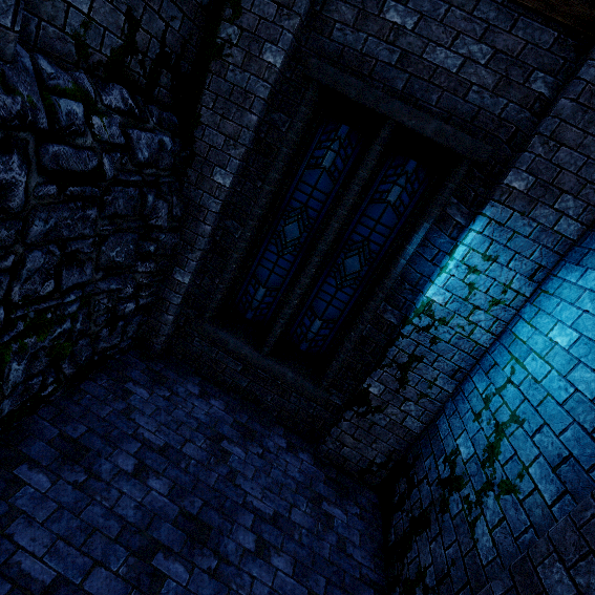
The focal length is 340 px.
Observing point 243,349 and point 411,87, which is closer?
point 411,87

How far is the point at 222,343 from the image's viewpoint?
5046 mm

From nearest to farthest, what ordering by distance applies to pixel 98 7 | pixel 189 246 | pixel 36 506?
pixel 98 7 → pixel 36 506 → pixel 189 246

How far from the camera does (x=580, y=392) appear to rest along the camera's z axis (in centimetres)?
285

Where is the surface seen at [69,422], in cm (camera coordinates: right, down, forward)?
(-251, 136, 367)

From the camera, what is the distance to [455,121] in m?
3.83

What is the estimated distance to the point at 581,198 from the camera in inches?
141

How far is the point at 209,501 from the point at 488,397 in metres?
3.30

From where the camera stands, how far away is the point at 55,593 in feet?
8.34

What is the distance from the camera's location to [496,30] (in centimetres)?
353

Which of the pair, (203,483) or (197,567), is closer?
(197,567)

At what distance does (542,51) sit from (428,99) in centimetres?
115

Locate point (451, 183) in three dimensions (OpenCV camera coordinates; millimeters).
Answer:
(1785, -1336, 3907)

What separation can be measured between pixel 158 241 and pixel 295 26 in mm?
2972

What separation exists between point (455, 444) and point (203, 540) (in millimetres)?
2916

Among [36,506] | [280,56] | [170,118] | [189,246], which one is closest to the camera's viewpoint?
[36,506]

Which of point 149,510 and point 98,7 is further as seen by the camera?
point 149,510

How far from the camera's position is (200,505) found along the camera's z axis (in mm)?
3629

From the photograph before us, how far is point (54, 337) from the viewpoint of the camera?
3.31 m

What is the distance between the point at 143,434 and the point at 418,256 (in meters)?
4.00

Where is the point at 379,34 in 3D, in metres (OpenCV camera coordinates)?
(0.92, -3.00, 3.72)

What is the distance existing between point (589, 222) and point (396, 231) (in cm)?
201

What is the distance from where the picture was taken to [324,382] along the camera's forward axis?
16.1 ft
